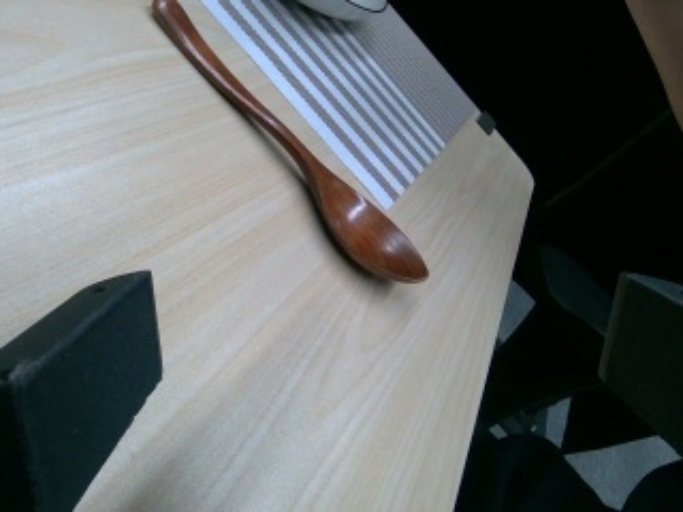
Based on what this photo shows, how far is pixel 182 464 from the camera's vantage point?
0.125 m

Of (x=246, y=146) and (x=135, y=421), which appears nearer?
(x=135, y=421)

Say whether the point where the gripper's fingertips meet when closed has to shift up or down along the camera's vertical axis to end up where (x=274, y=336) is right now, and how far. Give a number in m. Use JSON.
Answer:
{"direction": "down", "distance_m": 0.021}

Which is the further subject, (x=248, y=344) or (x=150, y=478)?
(x=248, y=344)

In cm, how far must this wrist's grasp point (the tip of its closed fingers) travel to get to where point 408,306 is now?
12.1

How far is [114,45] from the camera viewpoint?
0.192 metres

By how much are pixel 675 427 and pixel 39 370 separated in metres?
0.095

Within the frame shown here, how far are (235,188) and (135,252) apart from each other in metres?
0.058

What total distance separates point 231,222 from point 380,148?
0.149 metres

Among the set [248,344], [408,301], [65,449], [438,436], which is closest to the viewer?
[65,449]

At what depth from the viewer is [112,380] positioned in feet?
0.250

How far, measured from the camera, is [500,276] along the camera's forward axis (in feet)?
1.048

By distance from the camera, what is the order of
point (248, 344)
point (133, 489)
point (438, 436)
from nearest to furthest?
1. point (133, 489)
2. point (248, 344)
3. point (438, 436)

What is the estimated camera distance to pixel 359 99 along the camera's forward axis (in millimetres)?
322

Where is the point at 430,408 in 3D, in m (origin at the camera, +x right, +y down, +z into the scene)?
(0.039, 0.066, 0.202)

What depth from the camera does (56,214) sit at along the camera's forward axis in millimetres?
139

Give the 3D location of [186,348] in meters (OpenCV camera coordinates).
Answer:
(-0.048, 0.029, 0.144)

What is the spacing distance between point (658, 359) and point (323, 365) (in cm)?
11.7

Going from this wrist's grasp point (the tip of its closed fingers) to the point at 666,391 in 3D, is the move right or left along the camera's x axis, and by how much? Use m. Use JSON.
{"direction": "right", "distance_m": 0.045}

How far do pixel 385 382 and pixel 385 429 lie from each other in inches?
0.79

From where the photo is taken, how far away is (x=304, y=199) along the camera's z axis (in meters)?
0.222

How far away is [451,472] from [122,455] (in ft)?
0.426

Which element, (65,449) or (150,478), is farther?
(150,478)

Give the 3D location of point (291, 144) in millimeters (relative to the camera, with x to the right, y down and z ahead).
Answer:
(-24, -54, 222)

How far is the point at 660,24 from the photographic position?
0.299 metres

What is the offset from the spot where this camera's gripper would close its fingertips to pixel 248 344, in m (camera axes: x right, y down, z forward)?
(-0.041, 0.023, 0.045)

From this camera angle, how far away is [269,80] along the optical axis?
0.258 m
